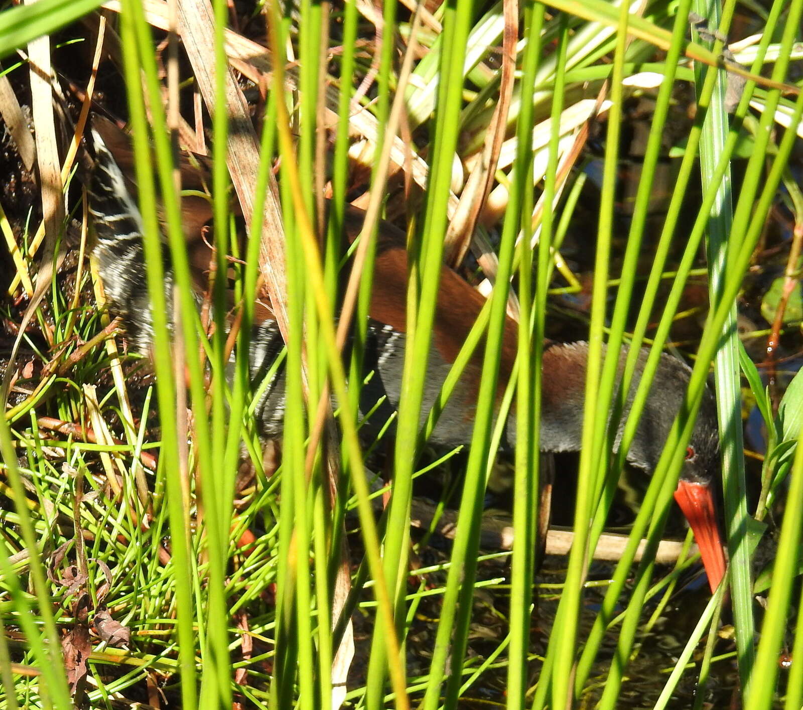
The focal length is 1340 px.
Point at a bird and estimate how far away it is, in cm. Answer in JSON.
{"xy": [391, 347], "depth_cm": 49.9}
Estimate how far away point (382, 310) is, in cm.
48.8
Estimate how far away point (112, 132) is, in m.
0.509
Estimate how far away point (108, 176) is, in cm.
49.6
